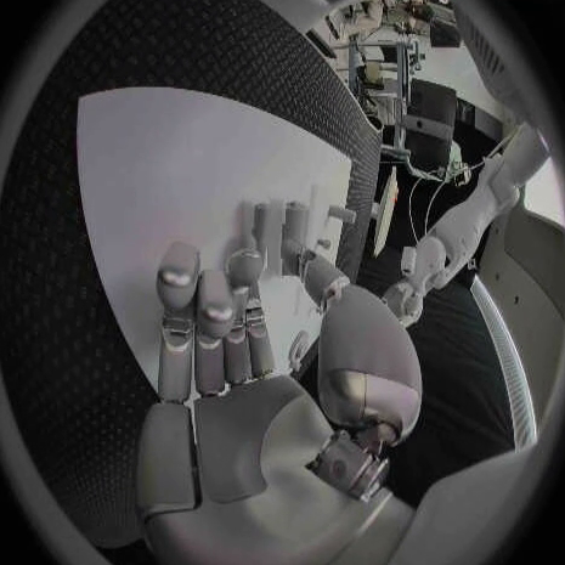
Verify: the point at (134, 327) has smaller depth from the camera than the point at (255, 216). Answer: Yep.
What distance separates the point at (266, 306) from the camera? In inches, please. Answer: 8.0 in.
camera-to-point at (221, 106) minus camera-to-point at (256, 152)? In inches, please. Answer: -1.4 in.
